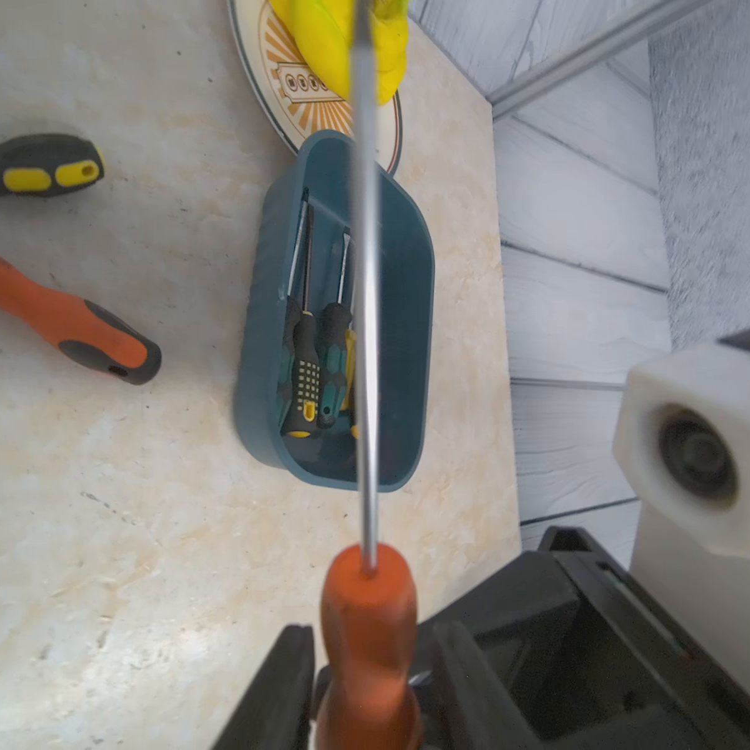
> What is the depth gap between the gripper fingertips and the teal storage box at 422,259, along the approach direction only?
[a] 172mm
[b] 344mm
b
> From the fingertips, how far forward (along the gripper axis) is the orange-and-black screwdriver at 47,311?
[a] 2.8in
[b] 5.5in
b
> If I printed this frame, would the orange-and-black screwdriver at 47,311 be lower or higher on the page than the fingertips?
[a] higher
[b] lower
a
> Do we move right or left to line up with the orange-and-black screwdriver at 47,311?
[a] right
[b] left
b
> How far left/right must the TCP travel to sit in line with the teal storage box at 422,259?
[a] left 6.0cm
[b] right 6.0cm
b
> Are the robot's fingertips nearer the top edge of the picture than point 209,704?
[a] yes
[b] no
a
